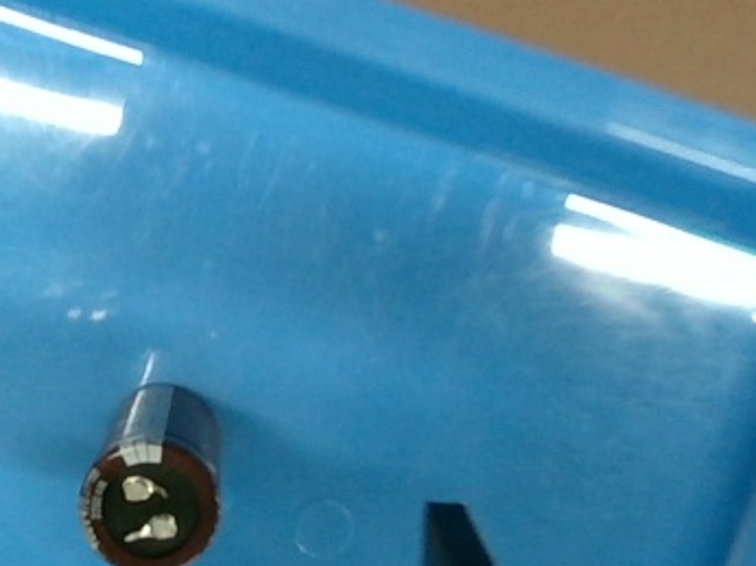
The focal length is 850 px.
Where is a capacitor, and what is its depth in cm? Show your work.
Position in the image: (149, 501)
Edge pixels: (86, 477), (217, 481)
Size in pixels = sqrt((217 - 86)^2 + (481 - 477)^2) = 131 px
Physical size: about 2.8 cm
Distance = focal length * physical size / size in pixels = 850 * 2.8 / 131 = 18.2 cm
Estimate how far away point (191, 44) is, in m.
0.210
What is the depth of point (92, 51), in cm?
21.7
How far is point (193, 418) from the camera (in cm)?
20.8
